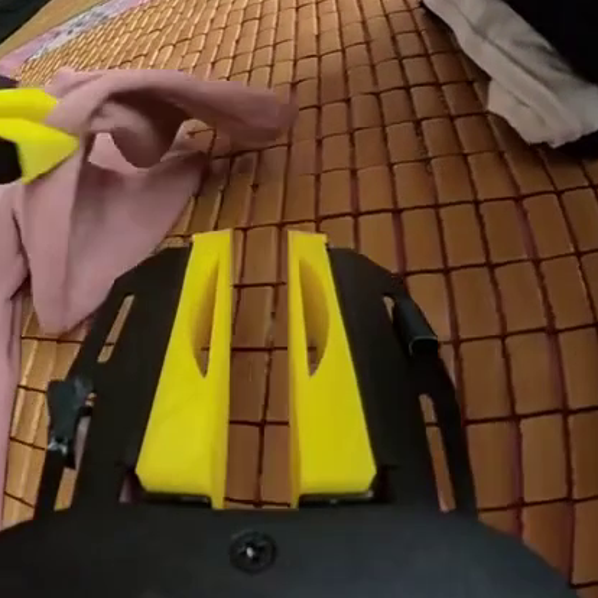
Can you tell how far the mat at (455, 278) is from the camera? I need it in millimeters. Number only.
206
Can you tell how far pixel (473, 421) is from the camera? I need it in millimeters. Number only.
177
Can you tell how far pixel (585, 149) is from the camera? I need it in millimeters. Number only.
204
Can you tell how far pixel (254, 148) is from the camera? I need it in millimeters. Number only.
288
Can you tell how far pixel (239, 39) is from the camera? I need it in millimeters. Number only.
378
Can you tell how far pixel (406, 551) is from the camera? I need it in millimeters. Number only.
51
